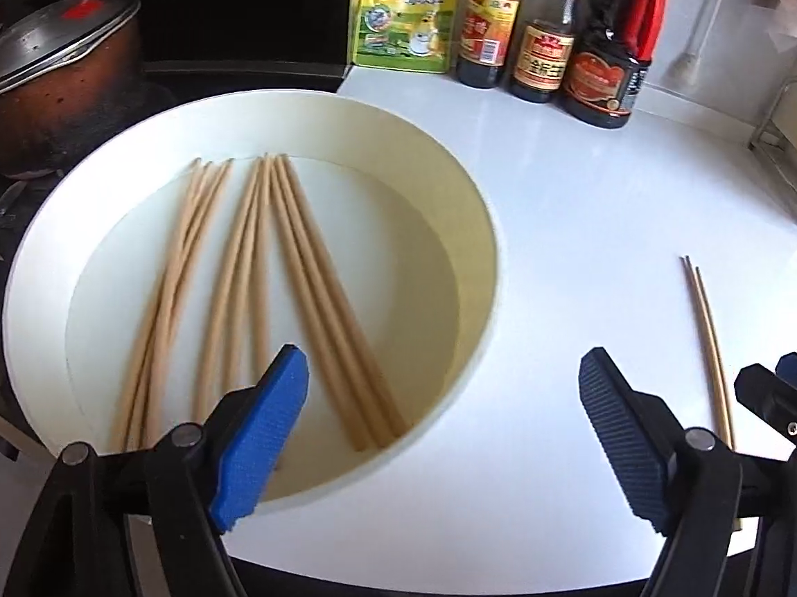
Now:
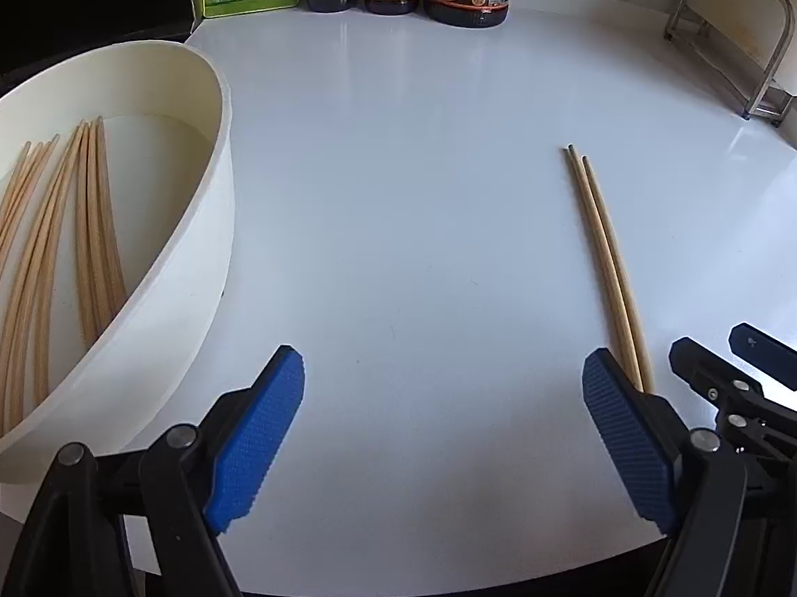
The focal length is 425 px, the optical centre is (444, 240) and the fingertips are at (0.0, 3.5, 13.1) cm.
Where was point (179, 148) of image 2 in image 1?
[384, 206]
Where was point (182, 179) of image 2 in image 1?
[400, 240]
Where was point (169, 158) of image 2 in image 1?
[377, 215]
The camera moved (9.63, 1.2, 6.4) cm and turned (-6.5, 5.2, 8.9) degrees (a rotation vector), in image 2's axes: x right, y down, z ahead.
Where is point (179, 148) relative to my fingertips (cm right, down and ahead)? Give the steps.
Match in image 1: (384, 206)
Lens distortion: too large to triangulate
Estimated depth: about 23.0 cm
Right of the camera: about -17.0 cm
Down from the camera: about -5.9 cm
Offset = (right, down, depth) - fingertips = (-17.0, -5.9, 23.0) - (0.0, 3.5, 13.1) = (-17.0, -9.4, 9.9) cm
Between the fingers? no
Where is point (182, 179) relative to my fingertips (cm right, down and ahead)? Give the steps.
Match in image 1: (400, 240)
Lens distortion: too large to triangulate
Estimated depth: about 21.5 cm
Right of the camera: about -15.4 cm
Down from the camera: about -3.6 cm
Offset = (right, down, depth) - fingertips = (-15.4, -3.6, 21.5) - (0.0, 3.5, 13.1) = (-15.4, -7.1, 8.4) cm
Between the fingers? no
